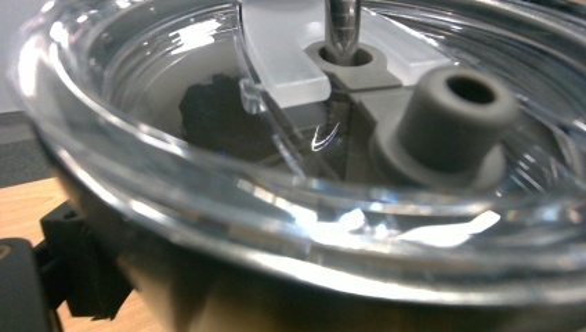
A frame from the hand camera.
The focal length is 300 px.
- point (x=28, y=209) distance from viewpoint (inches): 13.8
